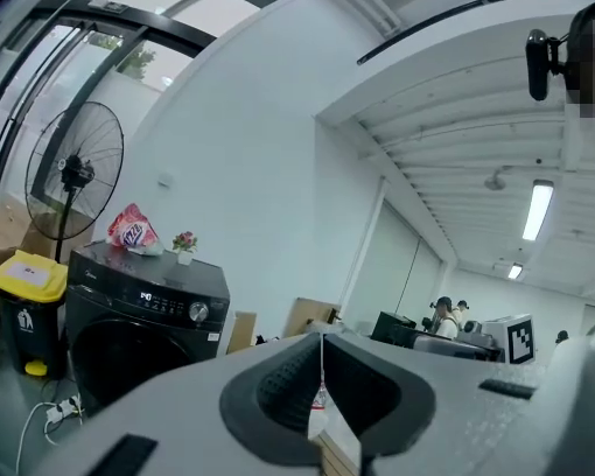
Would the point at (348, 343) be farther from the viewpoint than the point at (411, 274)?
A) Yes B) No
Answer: B) No
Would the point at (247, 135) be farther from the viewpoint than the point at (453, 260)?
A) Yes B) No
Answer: B) No
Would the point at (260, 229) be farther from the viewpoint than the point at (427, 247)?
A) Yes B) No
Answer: B) No
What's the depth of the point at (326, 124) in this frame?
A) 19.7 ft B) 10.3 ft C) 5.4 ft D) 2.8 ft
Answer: C) 5.4 ft
